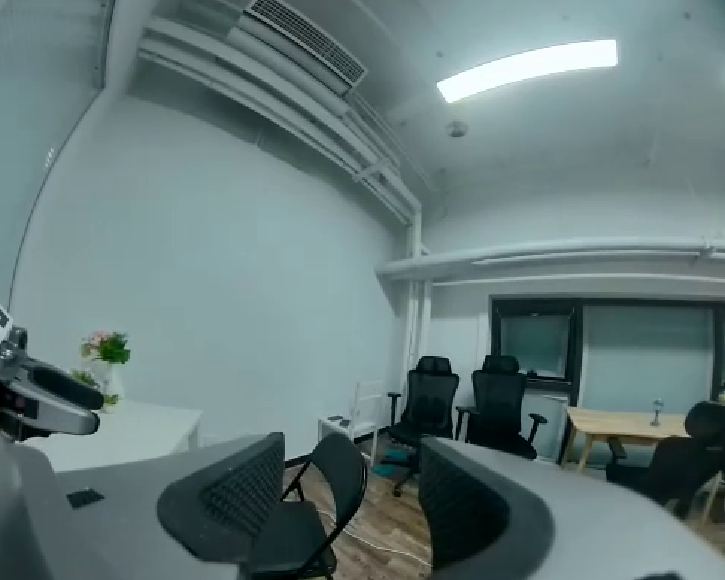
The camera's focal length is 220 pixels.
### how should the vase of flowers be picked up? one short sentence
grip the vase gently around its body and keep it upright so the flowers don't get crushed or spill out.

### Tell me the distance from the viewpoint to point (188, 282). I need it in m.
1.20

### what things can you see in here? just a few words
chairs, tables, flowers in a vase, pipes, a window, a ceiling light

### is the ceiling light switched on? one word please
yes

